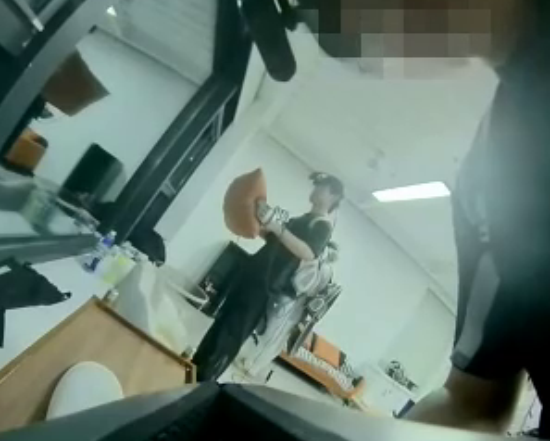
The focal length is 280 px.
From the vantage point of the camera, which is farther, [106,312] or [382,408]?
[382,408]

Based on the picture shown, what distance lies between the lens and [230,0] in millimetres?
1449

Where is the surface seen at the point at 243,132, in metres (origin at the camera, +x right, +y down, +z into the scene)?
(-0.341, -1.022, 3.180)

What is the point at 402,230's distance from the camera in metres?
4.450

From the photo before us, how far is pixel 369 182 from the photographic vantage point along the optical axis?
3919 millimetres

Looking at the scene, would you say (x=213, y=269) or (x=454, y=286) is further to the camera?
(x=454, y=286)

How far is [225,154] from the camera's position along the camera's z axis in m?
3.109

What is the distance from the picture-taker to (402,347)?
4731 mm

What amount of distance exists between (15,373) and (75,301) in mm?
886

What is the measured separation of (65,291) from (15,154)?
3.691 metres

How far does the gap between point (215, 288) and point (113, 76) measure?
144.11 inches

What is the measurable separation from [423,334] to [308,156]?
384.4 cm

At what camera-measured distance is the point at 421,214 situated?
3735 millimetres

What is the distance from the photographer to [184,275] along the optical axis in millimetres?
3658

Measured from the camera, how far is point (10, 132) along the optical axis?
42.9cm

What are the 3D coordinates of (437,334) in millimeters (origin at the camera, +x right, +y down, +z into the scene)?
(3218, 2089, 4951)

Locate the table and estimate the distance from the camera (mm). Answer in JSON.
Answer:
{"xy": [15, 403], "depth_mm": 180}

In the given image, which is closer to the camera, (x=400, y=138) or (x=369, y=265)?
(x=400, y=138)

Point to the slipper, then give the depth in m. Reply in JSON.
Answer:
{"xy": [86, 386], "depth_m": 0.274}
